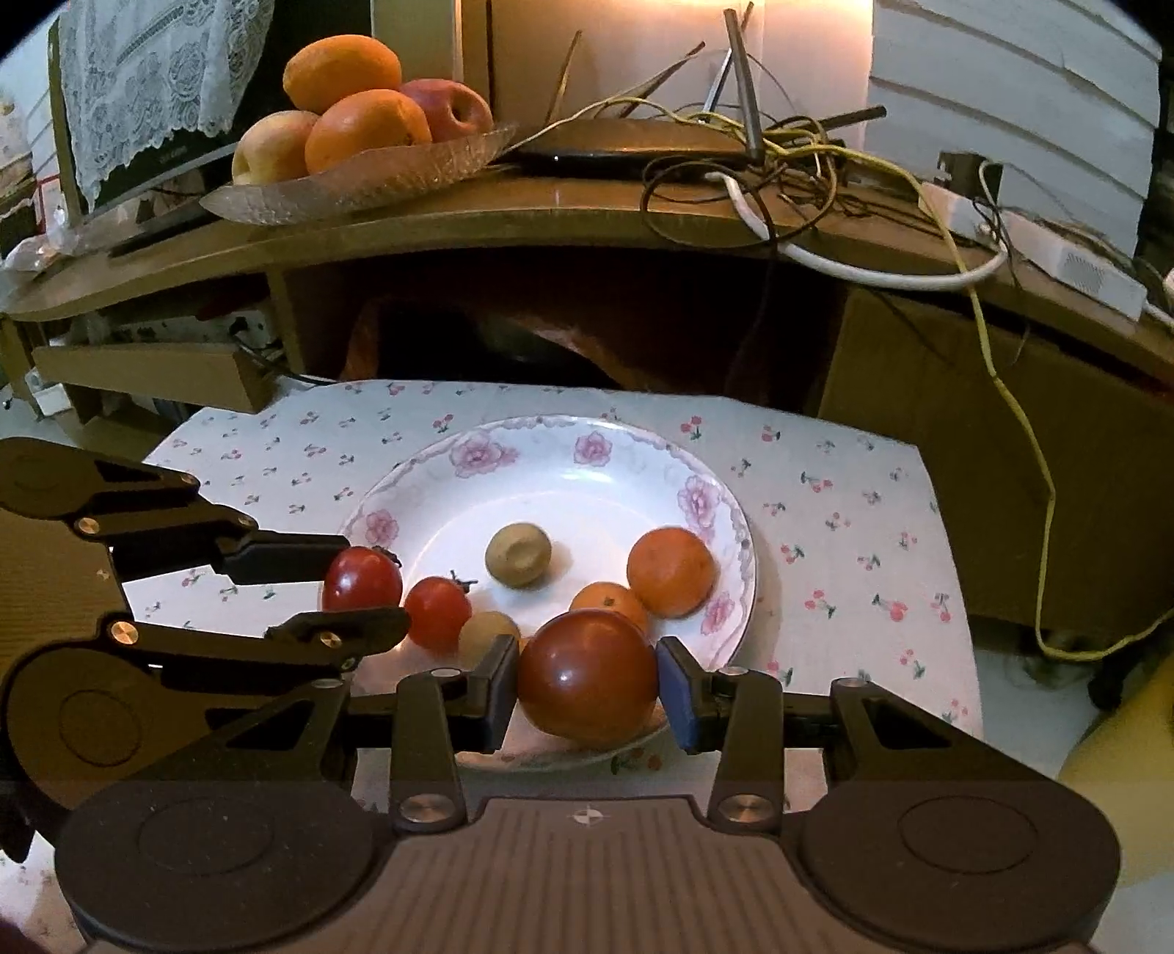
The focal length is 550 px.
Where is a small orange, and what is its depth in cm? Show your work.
Position in the image: (670, 564)
Endpoints: (642, 536), (700, 605)
Apparent size = sqrt((700 - 642)^2 + (605 - 536)^2) = 90 px
Actual size ≈ 3.5 cm
Distance = focal length * actual size / apparent size = 550 * 3.5 / 90 = 21.4 cm
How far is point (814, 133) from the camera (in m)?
0.34
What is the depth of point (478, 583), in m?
0.24
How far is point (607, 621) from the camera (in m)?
0.14
